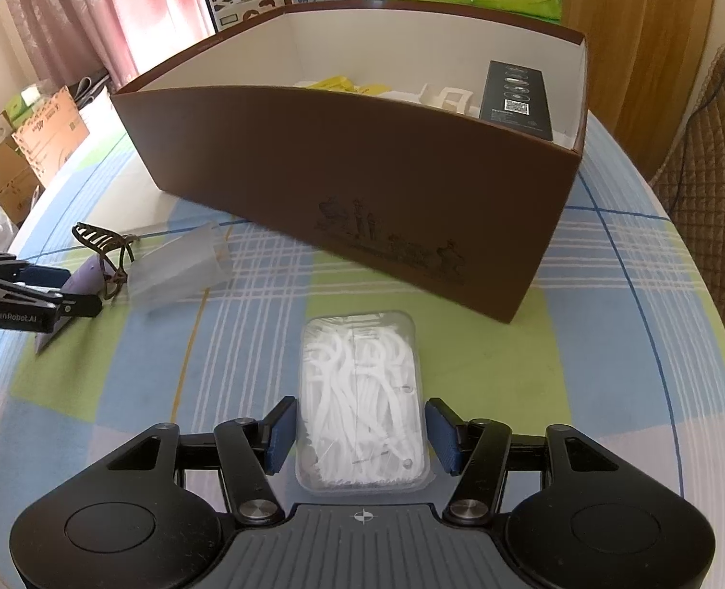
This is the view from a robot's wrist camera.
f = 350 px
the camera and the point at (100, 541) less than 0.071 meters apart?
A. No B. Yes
B. Yes
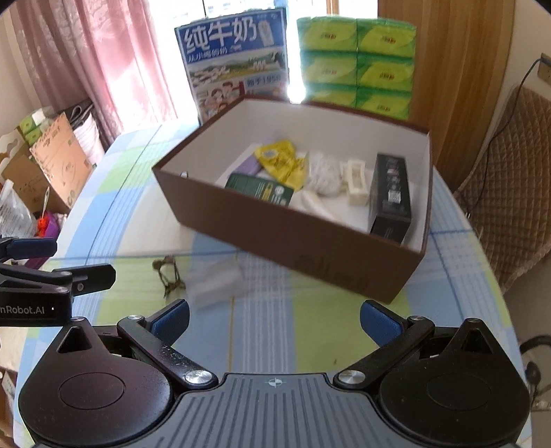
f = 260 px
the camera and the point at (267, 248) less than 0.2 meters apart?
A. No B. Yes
A. No
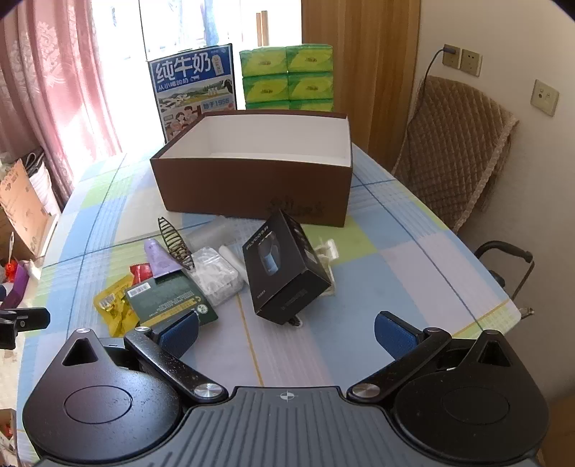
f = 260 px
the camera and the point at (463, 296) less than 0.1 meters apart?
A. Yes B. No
B. No
